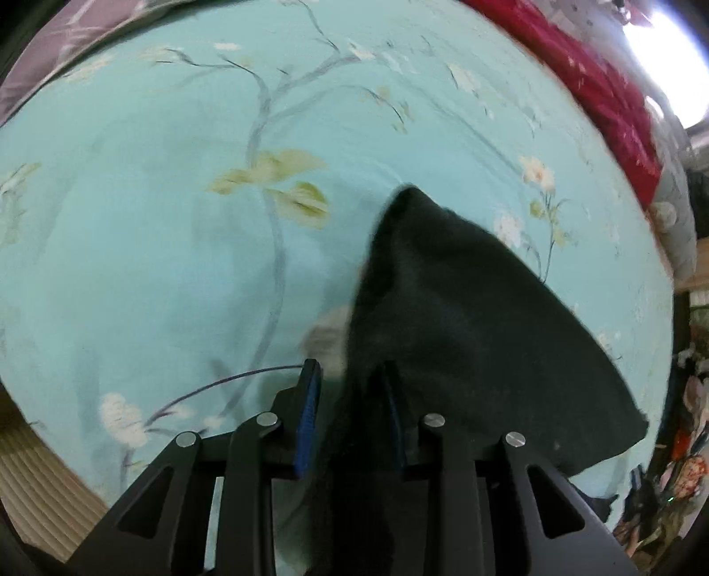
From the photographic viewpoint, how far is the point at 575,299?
0.231 meters

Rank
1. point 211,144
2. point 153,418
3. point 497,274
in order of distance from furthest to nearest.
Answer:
point 497,274
point 211,144
point 153,418

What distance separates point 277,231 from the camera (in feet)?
0.489

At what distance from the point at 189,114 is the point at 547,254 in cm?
33.8

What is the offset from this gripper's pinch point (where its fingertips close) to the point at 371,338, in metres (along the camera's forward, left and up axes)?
(0.000, -0.011, 0.015)

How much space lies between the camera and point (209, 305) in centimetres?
13.3

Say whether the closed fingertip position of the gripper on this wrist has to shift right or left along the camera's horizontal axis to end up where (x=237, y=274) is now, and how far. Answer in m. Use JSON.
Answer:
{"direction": "left", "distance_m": 0.061}

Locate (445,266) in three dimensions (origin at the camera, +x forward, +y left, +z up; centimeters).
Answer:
(16.2, -5.9, 1.9)

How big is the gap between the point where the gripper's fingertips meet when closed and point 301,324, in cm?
3.6

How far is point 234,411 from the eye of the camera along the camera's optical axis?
0.129 m

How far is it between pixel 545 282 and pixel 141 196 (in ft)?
1.097

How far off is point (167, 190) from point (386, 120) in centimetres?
16.8

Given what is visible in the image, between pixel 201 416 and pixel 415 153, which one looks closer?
pixel 201 416

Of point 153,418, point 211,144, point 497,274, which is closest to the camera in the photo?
point 153,418

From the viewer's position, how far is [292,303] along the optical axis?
5.77 inches

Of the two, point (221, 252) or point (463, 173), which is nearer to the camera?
point (221, 252)

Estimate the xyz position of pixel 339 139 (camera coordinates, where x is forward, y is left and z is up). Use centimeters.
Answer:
(17.0, 0.7, 11.1)

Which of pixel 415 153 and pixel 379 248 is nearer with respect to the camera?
pixel 379 248

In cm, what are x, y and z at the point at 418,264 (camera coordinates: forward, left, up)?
(15.4, -4.0, 1.9)

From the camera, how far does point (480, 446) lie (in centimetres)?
7.1

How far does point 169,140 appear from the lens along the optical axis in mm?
133

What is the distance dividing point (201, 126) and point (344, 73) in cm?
13.2

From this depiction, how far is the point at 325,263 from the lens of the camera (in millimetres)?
155

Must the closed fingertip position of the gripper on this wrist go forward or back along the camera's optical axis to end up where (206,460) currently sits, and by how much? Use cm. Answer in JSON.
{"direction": "back", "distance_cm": 6.6}

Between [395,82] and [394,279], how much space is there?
19.9cm

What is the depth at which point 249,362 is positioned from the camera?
5.32 inches

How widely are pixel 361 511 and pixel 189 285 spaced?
16.0cm
